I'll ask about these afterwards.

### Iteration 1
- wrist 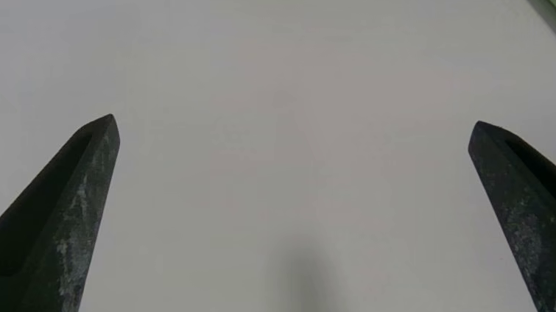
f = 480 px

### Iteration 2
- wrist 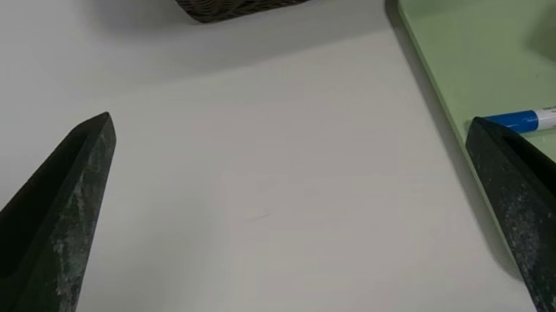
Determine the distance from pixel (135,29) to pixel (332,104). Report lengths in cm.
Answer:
18.1 cm
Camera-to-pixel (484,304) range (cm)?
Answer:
30.7 cm
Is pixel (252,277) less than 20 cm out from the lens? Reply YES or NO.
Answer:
NO

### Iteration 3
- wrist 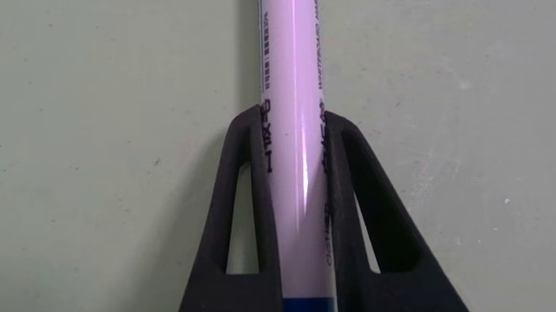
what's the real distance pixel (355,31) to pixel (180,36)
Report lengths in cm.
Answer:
4.4 cm
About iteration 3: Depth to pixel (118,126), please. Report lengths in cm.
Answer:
11.1 cm
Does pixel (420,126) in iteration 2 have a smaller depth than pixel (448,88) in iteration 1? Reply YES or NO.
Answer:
NO
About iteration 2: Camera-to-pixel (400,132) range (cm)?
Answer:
35.6 cm
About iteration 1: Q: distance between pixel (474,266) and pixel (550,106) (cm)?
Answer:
11.9 cm
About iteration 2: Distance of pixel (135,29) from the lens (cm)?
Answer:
40.1 cm
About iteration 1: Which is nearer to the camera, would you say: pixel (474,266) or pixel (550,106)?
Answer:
pixel (474,266)
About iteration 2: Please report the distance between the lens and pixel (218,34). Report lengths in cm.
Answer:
39.6 cm
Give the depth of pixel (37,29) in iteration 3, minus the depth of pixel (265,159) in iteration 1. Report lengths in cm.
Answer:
-12.7 cm
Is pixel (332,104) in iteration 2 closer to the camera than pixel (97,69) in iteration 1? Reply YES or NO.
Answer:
NO
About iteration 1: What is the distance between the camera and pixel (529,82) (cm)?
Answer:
27.7 cm
